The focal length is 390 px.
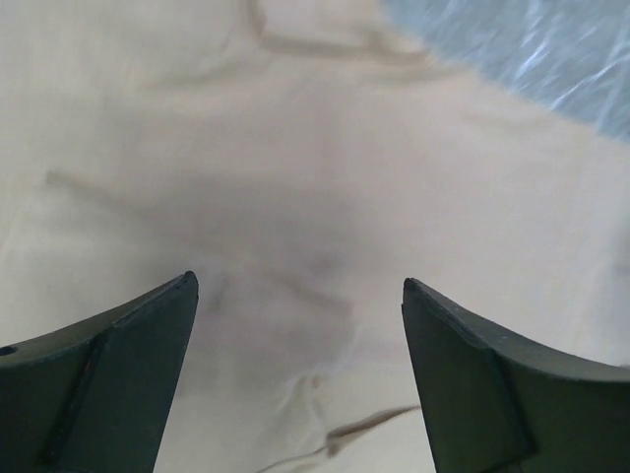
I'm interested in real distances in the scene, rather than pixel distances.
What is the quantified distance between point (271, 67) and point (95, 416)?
0.171 meters

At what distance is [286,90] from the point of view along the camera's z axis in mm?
201

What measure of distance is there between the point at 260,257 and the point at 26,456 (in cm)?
14.9

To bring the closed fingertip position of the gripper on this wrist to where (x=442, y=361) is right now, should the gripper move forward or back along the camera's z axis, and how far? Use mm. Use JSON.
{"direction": "back", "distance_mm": 46}

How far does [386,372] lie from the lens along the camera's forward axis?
269mm

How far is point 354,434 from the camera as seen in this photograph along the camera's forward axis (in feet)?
0.876

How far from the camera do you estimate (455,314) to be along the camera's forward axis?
103 mm

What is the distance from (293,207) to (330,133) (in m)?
0.046

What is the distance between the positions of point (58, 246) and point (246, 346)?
10.6 cm

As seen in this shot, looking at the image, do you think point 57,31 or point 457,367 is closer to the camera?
point 457,367

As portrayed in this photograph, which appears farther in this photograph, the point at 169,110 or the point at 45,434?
the point at 169,110

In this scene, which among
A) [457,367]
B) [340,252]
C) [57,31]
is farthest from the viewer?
[340,252]

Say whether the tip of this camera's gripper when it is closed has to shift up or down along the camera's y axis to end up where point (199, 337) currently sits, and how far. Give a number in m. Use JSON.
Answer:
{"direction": "down", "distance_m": 0.035}

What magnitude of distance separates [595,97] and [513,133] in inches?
3.97

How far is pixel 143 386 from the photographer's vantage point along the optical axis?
104mm

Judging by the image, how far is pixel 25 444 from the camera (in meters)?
0.065

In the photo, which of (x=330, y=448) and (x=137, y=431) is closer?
(x=137, y=431)

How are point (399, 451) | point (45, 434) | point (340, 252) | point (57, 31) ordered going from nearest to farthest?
point (45, 434)
point (57, 31)
point (340, 252)
point (399, 451)

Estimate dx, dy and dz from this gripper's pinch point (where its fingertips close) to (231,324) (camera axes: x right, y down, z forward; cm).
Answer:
(-3.9, 2.9, 6.2)

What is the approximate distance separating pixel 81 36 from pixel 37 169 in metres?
0.058

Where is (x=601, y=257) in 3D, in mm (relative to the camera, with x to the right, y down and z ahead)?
(275, 18, 363)

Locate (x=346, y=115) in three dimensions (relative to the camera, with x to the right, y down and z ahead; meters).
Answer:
(0.018, -0.070, 0.219)

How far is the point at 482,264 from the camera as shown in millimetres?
291

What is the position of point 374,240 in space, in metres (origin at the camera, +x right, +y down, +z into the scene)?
(0.038, 0.001, 0.243)

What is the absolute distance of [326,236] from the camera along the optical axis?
0.747 feet

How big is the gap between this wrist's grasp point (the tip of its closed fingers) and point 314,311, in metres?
0.088

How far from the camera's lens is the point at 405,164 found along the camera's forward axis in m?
0.243
